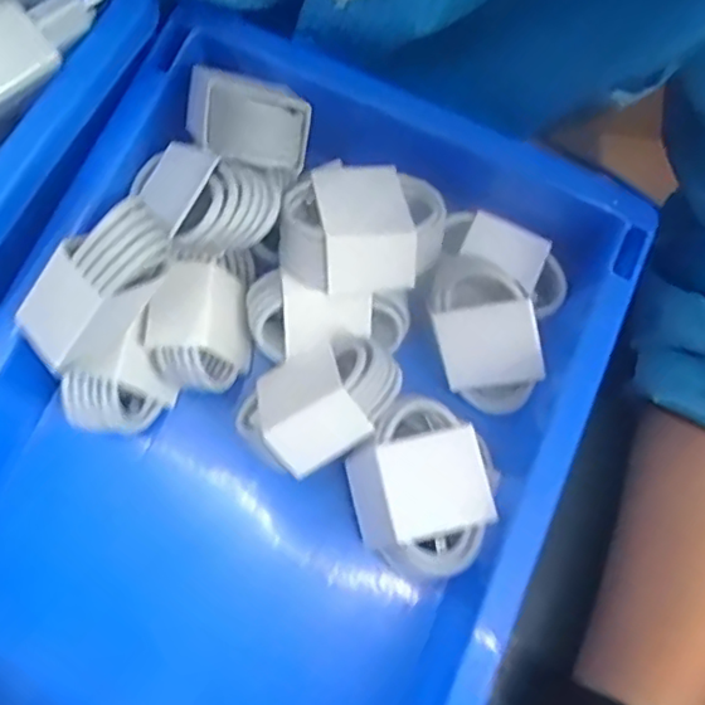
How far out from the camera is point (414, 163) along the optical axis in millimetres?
309

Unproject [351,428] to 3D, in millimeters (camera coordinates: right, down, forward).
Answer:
(0, 29, 267)

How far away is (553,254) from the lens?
0.996ft

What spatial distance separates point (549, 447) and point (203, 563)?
0.16m

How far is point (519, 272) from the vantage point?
11.93 inches

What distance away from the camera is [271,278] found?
28.5cm

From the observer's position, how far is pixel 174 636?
0.983ft

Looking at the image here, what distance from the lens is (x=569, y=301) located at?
29.9cm

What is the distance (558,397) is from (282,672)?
16.1 centimetres

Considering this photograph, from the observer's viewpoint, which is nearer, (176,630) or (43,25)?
(43,25)

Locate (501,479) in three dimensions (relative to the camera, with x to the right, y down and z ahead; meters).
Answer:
(0.056, 0.047, 0.264)

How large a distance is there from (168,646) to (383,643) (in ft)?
0.30

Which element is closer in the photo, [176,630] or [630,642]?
[630,642]

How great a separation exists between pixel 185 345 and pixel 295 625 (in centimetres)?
13.1

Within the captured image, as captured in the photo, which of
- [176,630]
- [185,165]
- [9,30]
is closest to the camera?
[9,30]

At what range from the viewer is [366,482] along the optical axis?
0.27 metres

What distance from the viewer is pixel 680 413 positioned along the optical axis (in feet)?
0.91

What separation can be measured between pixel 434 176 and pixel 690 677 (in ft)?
0.72

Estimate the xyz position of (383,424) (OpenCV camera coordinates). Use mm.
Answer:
(12, 27, 267)

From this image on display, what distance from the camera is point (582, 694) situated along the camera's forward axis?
0.910ft

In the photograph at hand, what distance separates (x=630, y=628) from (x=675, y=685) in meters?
0.02

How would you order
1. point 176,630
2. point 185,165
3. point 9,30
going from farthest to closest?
point 176,630, point 185,165, point 9,30

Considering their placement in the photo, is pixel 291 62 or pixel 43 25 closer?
pixel 43 25
